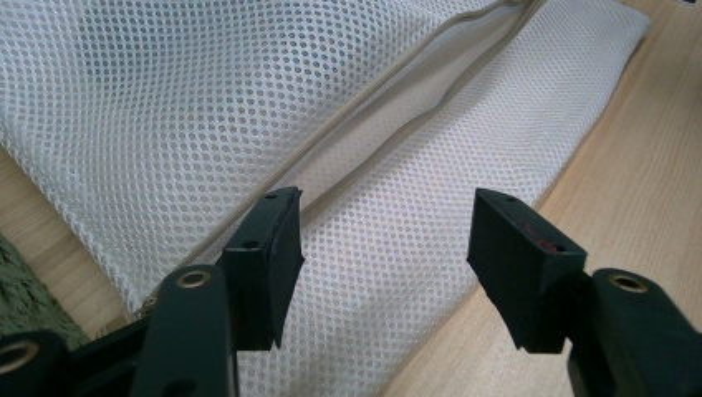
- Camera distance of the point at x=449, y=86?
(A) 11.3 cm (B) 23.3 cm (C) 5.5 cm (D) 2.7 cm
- (B) 23.3 cm
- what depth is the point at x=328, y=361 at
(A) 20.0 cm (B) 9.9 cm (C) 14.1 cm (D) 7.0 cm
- (C) 14.1 cm
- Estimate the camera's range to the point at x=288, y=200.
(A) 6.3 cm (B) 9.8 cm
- (B) 9.8 cm
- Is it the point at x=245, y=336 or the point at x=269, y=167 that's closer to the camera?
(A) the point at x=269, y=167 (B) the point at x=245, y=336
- (B) the point at x=245, y=336
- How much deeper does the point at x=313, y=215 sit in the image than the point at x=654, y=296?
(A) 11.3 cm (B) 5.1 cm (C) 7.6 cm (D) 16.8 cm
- (A) 11.3 cm
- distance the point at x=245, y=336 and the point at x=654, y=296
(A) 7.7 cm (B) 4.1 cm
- (A) 7.7 cm
